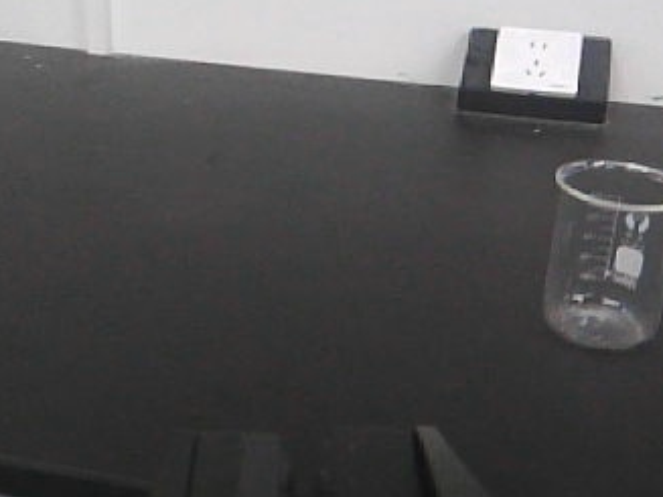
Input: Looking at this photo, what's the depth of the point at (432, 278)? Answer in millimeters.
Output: 664 millimeters
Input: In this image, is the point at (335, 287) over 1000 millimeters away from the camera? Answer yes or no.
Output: no
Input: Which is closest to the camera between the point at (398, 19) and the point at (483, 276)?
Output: the point at (483, 276)
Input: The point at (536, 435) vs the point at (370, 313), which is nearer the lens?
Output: the point at (536, 435)
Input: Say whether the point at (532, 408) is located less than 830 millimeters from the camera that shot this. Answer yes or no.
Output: yes
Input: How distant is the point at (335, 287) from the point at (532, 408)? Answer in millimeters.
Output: 166 millimeters
